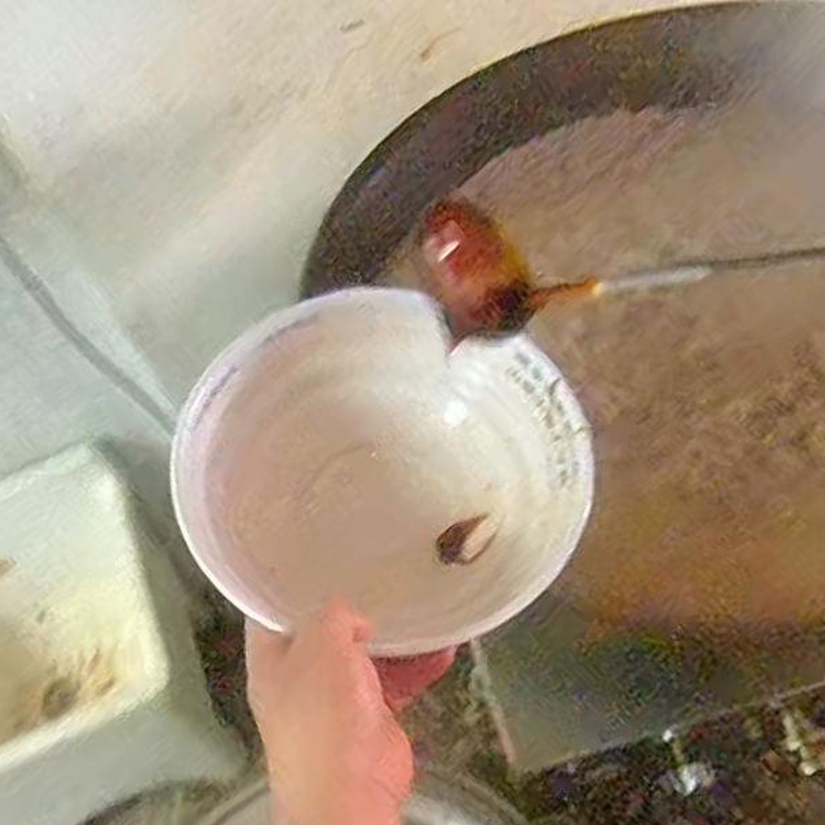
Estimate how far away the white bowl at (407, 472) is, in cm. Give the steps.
Edge pixels: (168, 475), (596, 475)
True span ≈ 23.7 cm
Span in pixels = 596 - 168 = 428 px
Focal length ≈ 820 px
Distance = focal length * true span / span in pixels = 820 * 23.7 / 428 = 45.4 cm
